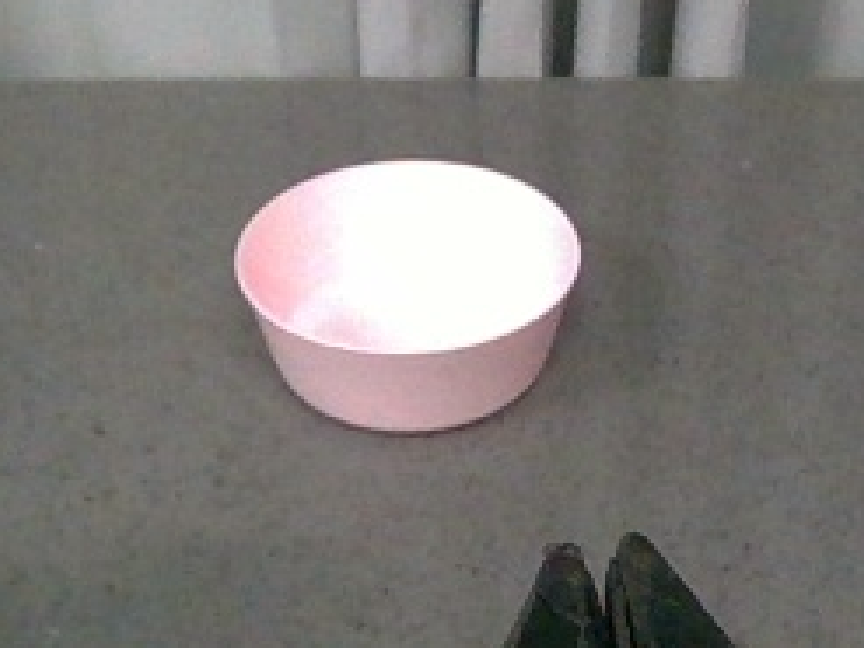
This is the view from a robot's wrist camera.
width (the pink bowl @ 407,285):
0.11 m
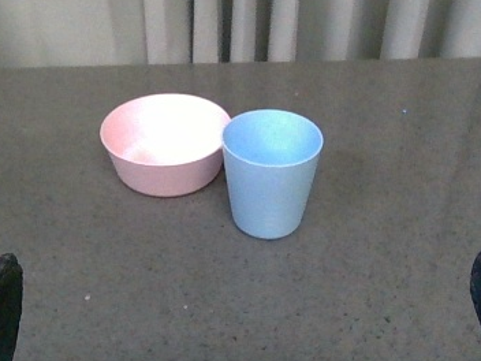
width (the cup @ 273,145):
0.07 m
